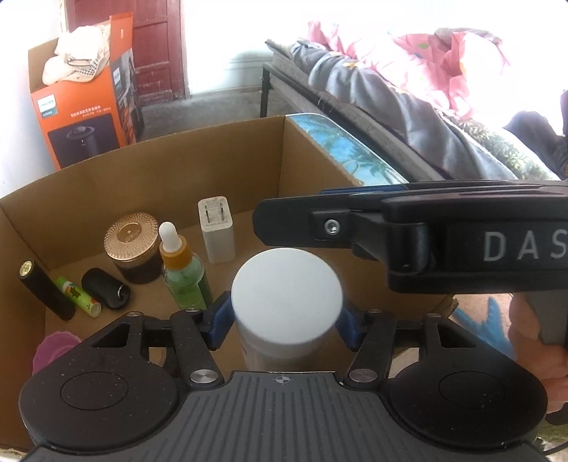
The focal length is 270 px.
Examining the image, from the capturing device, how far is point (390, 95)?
0.49 metres

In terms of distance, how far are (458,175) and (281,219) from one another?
0.40 meters

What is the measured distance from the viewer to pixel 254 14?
4.489ft

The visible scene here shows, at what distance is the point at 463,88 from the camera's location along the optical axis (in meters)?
0.47

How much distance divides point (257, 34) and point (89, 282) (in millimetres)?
1899

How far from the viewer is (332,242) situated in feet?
0.27

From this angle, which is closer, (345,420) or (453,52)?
(345,420)

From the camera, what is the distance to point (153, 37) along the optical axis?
1232 millimetres

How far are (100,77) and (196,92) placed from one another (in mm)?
1019

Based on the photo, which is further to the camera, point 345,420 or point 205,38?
point 205,38

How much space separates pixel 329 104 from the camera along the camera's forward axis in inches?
27.36

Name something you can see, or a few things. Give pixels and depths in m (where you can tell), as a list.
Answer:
- small black case (108, 290): 0.201 m
- green dropper bottle (182, 275): 0.171 m
- gold-lidded dark jar (130, 235): 0.208 m
- cardboard box (140, 171): 0.208 m
- black tube (46, 290)
- lip balm (78, 296): 0.189 m

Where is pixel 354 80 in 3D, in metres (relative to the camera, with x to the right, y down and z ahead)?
(0.171, -0.365, 0.566)

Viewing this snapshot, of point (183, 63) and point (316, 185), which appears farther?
point (183, 63)

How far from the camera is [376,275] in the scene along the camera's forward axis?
16.9 cm

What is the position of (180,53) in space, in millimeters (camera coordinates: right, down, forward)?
(-679, -1168, 1399)

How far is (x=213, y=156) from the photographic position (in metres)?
0.23

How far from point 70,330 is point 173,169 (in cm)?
18.2
